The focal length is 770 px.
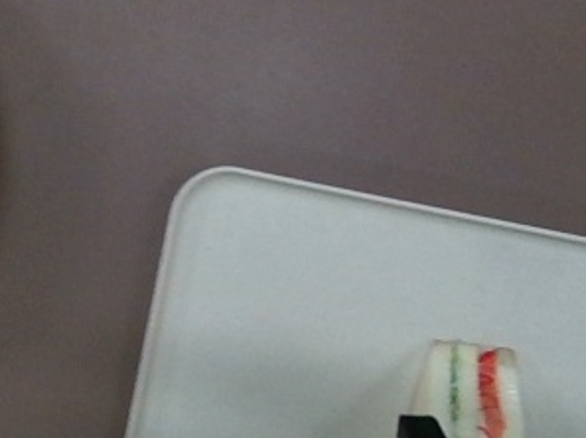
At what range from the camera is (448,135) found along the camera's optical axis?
463mm

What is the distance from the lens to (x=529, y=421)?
467 millimetres

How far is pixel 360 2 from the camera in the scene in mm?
460

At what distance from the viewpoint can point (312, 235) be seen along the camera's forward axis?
18.22 inches

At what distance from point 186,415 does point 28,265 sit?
5.24 inches

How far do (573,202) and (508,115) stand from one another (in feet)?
0.209

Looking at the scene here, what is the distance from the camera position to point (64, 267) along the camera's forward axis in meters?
0.463

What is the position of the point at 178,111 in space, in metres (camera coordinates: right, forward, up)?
(-0.070, 0.461, 0.066)

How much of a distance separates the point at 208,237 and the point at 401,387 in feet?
0.477

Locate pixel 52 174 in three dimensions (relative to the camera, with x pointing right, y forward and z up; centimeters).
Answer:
(-14.8, 46.1, 2.7)

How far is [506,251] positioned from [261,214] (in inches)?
5.76

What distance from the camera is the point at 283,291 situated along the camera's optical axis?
0.463 m

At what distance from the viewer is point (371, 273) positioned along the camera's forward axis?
1.522ft

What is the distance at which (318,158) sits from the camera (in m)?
0.463

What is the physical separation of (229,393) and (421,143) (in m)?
0.189

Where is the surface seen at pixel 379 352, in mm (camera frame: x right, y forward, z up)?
(51, 465, -79)

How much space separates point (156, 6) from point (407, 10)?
0.499 ft

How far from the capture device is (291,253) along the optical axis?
0.463 m
